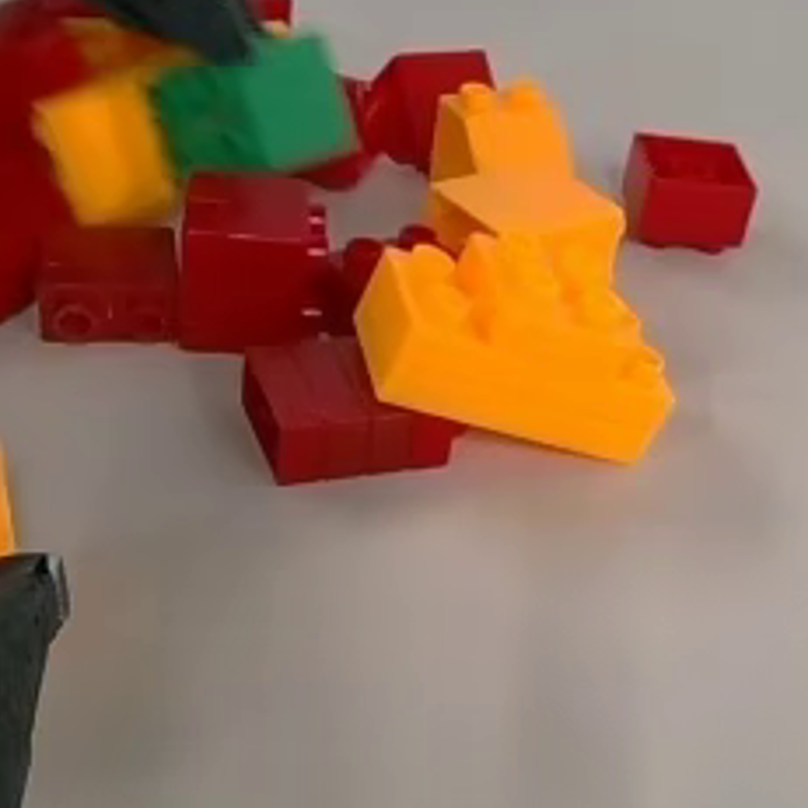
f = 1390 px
(1) real length of the green block at [267, 113]?
A) 87mm
B) 42mm
C) 29mm
D) 60mm
Solution: B
(2) For a two-finger grasp, how wide is the green block at [267, 113]?
A) 12mm
B) 6mm
C) 3mm
D) 24mm
Solution: D
(3) Please tell me the depth of the green block at [267, 113] as seen from the camera.
A) 313mm
B) 582mm
Solution: A
